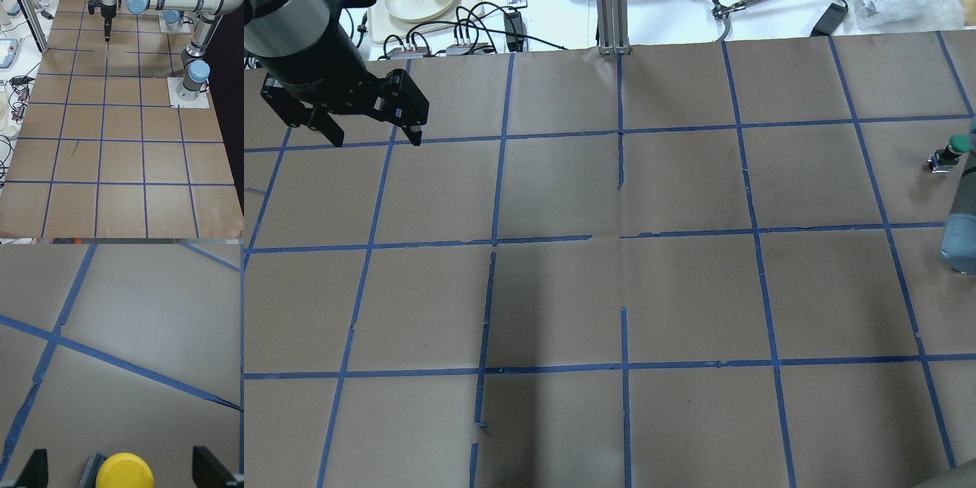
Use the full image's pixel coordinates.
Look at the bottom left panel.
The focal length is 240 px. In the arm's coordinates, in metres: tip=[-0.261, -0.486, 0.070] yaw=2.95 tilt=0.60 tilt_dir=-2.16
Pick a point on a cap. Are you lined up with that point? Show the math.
Cap: at (120, 470)
Going straight down, the gripper lands at: (117, 452)
Gap right in the image ~ -0.001 m
Gap up in the image ~ -0.010 m
Image right, in the arm's axes = (cos(yaw), sin(yaw)) = (cos(2.95), sin(2.95)) = (-0.982, 0.190)
Image up, in the arm's axes = (-sin(yaw), cos(yaw)) = (-0.190, -0.982)
Move = gap right * image right + gap up * image up = -0.001 * (-0.982, 0.190) + (-0.010) * (-0.190, -0.982) = (0.003, 0.010) m
Target = tip + move = (-0.261, -0.486) + (0.003, 0.010) = (-0.258, -0.476) m
Length of the move = sqrt(0.003**2 + 0.010**2) = 0.010 m
Lined up (within 0.02 m)? 0.010 < 0.02, so yes
